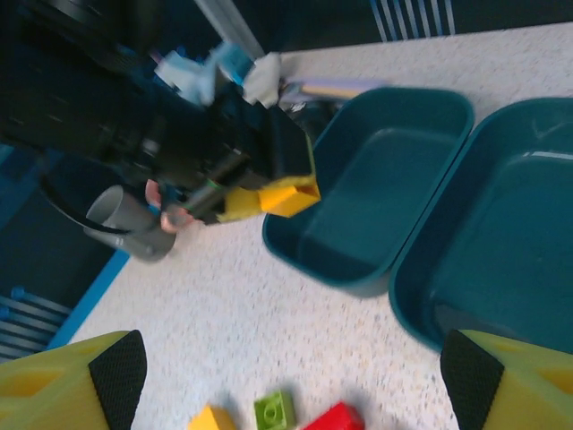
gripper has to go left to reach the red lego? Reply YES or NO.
NO.

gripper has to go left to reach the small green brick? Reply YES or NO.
YES.

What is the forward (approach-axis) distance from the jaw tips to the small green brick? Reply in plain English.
The remaining forward travel before the fingers are even with the small green brick is 14.9 cm.

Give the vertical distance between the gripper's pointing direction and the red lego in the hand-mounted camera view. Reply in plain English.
In the end effector frame, the vertical misalignment between the approach axis and the red lego is 20.0 cm down.

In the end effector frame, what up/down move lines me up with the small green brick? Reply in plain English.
The vertical component of the small green brick's offset from the gripper axis, in the wrist image, is 23.8 cm down.

